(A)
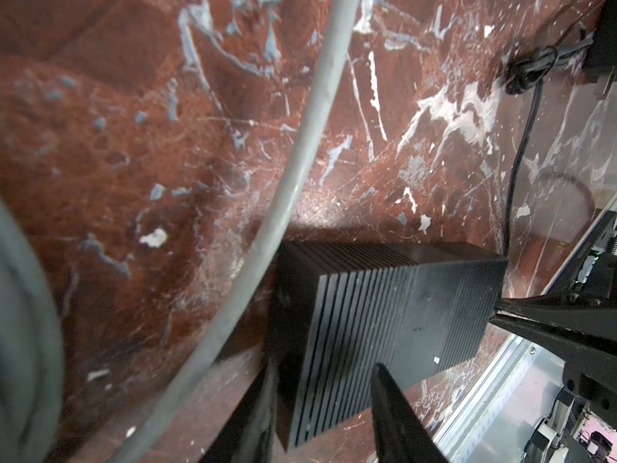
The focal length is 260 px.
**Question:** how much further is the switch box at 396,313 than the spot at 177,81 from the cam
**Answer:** Around 0.035 metres deeper.

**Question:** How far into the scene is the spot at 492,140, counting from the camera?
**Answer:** Approximately 0.155 metres.

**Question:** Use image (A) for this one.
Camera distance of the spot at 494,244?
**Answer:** That's 0.195 metres.

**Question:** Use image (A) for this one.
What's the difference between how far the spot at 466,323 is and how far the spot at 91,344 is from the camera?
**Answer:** Close to 0.062 metres.

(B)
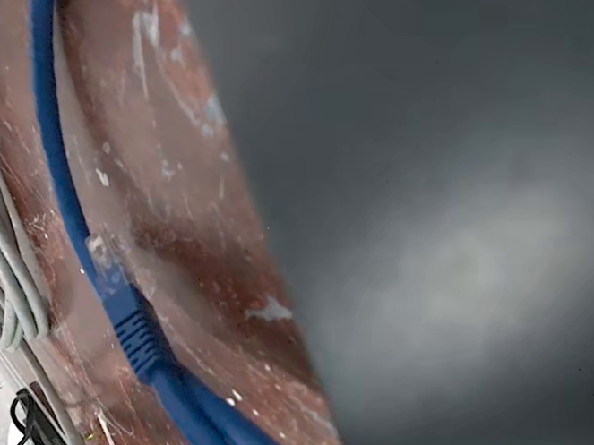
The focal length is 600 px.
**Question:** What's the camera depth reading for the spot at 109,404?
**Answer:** Close to 0.274 metres.

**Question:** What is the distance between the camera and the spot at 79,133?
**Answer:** 0.157 metres or so.

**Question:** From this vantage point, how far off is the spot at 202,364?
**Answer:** Roughly 0.163 metres from the viewpoint.

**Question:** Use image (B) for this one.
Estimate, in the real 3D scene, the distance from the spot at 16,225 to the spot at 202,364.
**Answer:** About 0.146 metres apart.

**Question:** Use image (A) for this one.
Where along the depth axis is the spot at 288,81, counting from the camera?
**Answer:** 0.085 metres from the camera.

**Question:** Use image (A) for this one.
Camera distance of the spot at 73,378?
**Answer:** The camera is 0.079 metres from the spot at 73,378.

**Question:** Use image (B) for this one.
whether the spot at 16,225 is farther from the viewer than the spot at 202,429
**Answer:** Yes

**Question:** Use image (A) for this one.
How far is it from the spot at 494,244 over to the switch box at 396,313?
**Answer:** approx 0.144 metres

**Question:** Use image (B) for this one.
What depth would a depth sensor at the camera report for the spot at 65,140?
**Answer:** The camera is 0.168 metres from the spot at 65,140.

